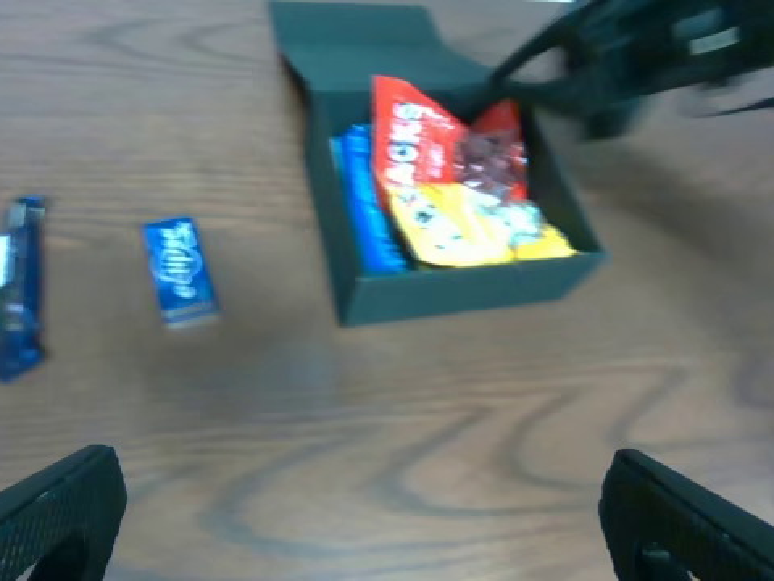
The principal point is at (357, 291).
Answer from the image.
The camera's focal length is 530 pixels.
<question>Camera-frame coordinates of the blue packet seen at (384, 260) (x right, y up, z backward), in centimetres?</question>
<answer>(1.9, 2.3, -39.0)</answer>
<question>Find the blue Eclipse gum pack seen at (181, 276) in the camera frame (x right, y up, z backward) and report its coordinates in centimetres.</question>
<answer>(-13.1, 1.0, -38.6)</answer>
